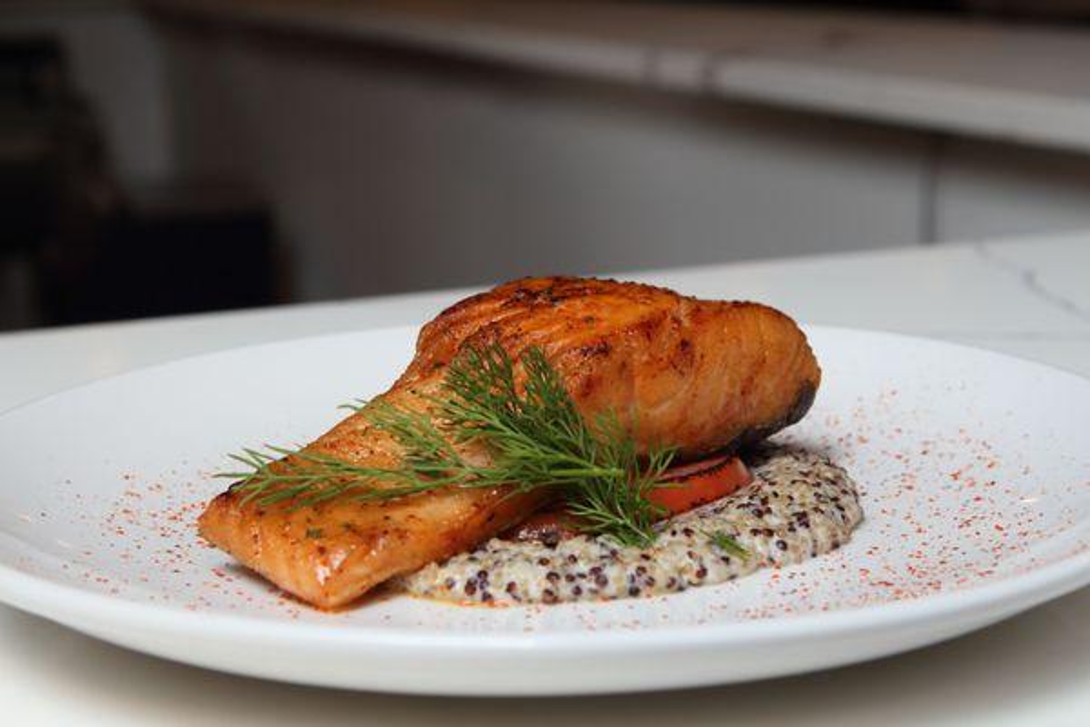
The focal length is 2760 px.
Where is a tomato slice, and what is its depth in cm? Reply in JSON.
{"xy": [665, 497], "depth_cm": 63.5}
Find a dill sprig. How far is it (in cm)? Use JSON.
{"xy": [496, 428], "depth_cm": 61.9}
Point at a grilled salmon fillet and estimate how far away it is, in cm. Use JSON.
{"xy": [598, 366], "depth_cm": 62.0}
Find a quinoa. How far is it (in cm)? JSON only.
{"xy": [680, 546], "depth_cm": 59.6}
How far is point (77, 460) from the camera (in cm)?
66.7
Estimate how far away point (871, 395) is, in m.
0.74
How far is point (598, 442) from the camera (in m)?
0.62
